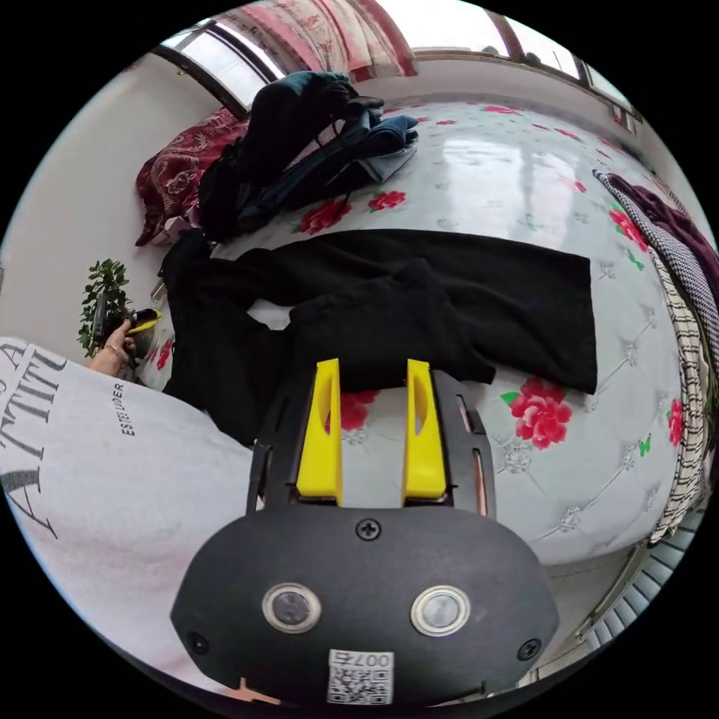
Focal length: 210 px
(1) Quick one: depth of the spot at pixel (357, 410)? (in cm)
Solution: Approx. 28.1 centimeters.
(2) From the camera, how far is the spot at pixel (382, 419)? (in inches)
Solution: Approx. 10.5 inches.
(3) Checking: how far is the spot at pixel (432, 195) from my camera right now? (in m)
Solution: Approx. 0.351 meters.
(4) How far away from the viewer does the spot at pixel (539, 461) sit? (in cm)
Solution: Approx. 17.9 centimeters.
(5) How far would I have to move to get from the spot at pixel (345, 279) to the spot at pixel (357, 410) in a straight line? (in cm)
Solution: Approx. 21.1 centimeters.
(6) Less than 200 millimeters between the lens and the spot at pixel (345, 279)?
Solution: No.
